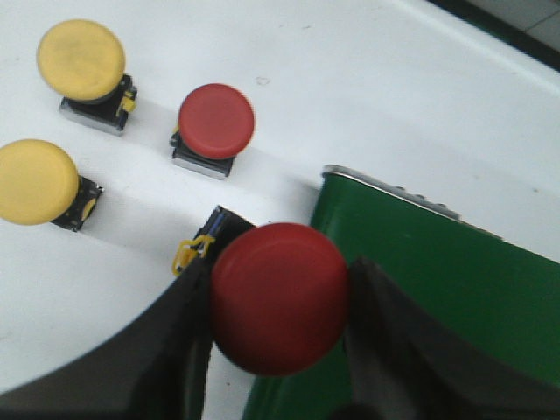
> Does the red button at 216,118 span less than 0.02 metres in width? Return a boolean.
false
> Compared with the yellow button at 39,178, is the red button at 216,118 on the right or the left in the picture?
right
